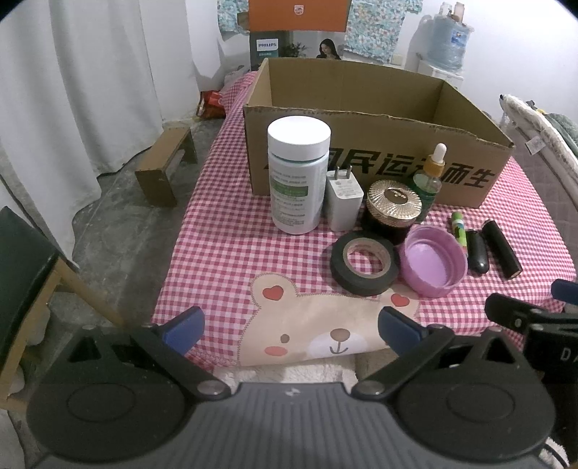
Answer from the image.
(1) Estimate depth: the open cardboard box seen at <379, 159>.
[a] 0.177 m
[b] 0.264 m
[c] 0.119 m
[d] 0.080 m
Solution: b
(2) I need the actual distance from the small wooden stool seen at <164, 162> to the green dropper bottle seen at <430, 180>, not the on-screen one.
[a] 3.960 m
[b] 1.443 m
[c] 0.871 m
[d] 2.391 m
Solution: c
(3) Say the depth of the white charger seen at <343, 202>.
[a] 0.252 m
[b] 0.414 m
Solution: a
(4) What's the range from the camera to the gold-lidded jar seen at <394, 209>?
[a] 0.136 m
[b] 0.247 m
[c] 0.448 m
[d] 0.075 m
Solution: b
